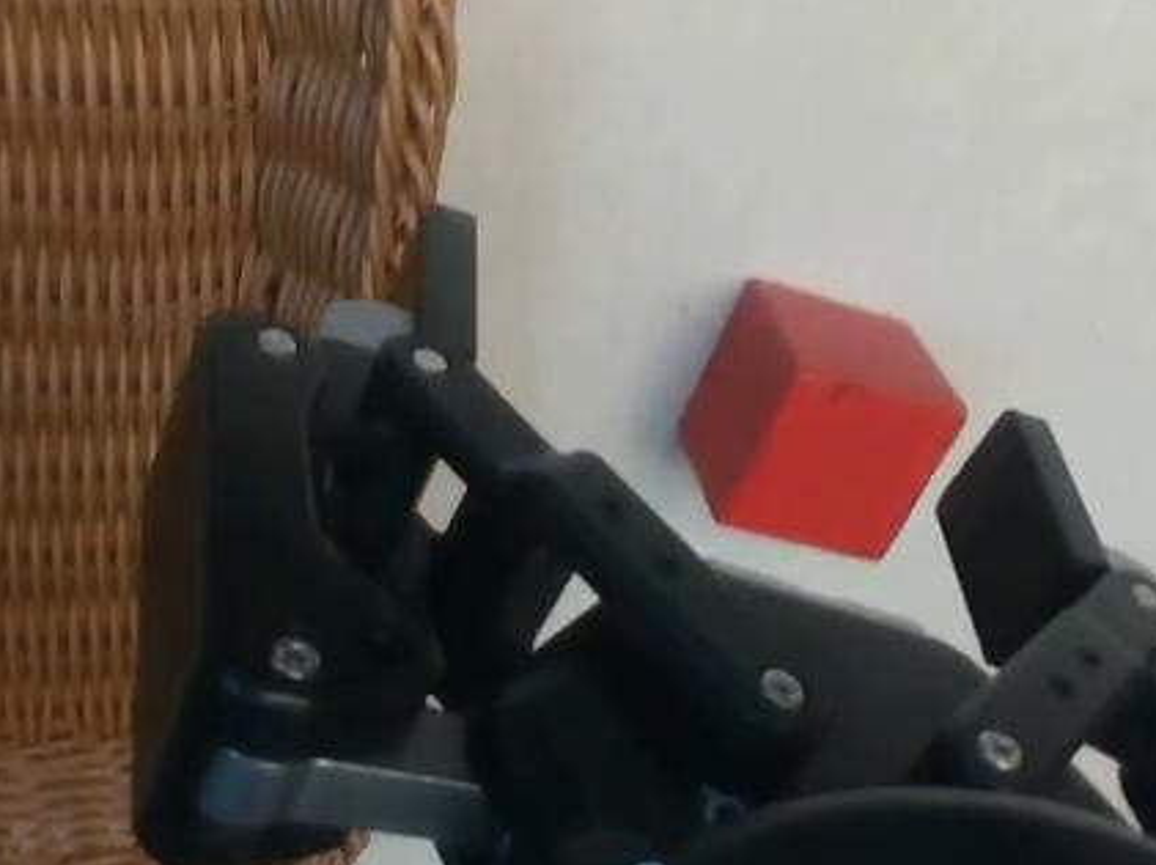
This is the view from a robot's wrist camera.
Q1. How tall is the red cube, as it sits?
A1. 50 mm

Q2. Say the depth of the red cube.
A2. 413 mm

